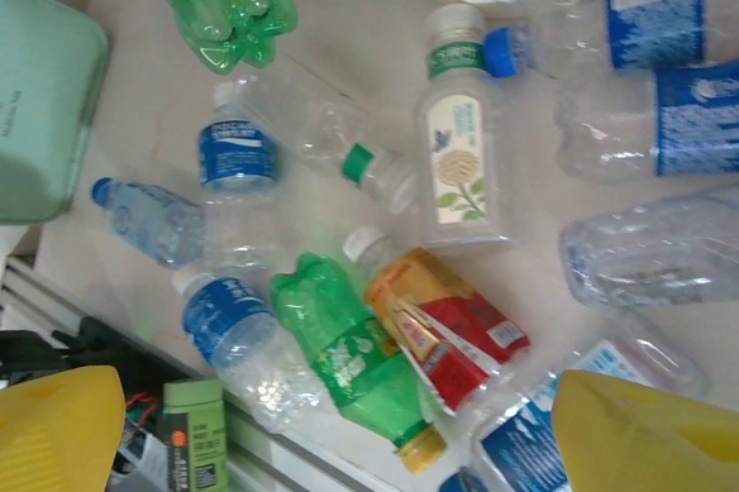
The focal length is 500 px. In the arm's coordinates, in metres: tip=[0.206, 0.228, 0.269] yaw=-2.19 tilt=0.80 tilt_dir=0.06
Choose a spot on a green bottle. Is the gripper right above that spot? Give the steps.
Green bottle: at (366, 361)
Going straight down, the gripper lands at: (558, 314)
Error right in the image ≈ -0.106 m
Error up in the image ≈ -0.030 m
Image right, in the arm's axes = (cos(yaw), sin(yaw)) = (cos(-2.19), sin(-2.19)) = (-0.580, -0.814)
Image up, in the arm's axes = (-sin(yaw), cos(yaw)) = (0.814, -0.580)
Move = error right * image right + error up * image up = -0.106 * (-0.580, -0.814) + (-0.030) * (0.814, -0.580) = (0.037, 0.104) m
Goal = tip + move = (0.206, 0.228) + (0.037, 0.104) = (0.243, 0.332) m
Distance to move = sqrt(0.037^2 + 0.104^2) = 0.110 m
Lined up (within 0.02 m)? 0.110 >= 0.02, so no
